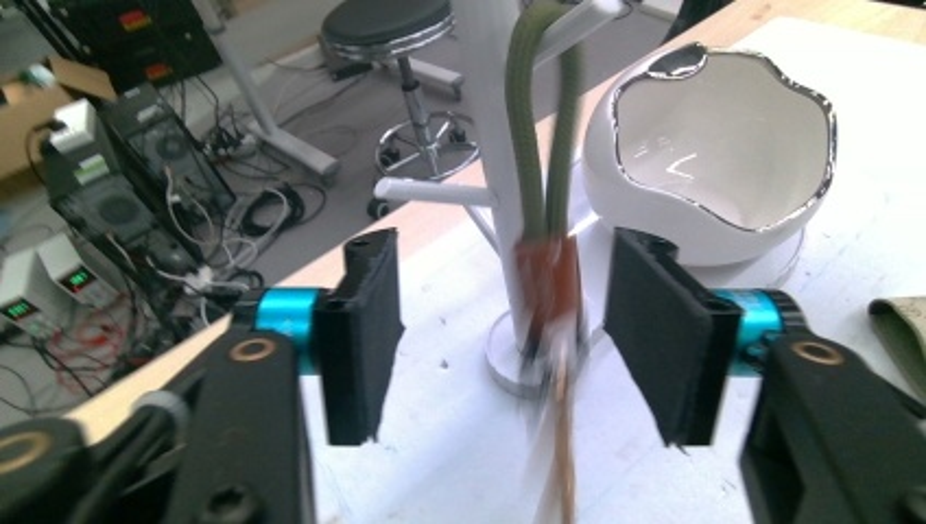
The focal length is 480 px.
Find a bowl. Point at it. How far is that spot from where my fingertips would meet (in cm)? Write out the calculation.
Where the fingertips would meet: at (503, 293), depth ~ 11.4 cm
Bowl: at (708, 156), depth ~ 30.8 cm
Ahead = object depth - fingertip depth = 30.8 - 11.4 = 19.4 cm
Right of the fingertips ~ 15.1 cm
Down from the fingertips ~ -7.7 cm
Total distance = sqrt(ahead**2 + right**2 + down**2) = sqrt(19.4**2 + 15.1**2 + (-7.7)**2) = 25.8 cm
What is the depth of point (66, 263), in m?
1.31
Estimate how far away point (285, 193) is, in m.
1.50
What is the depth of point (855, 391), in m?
0.06
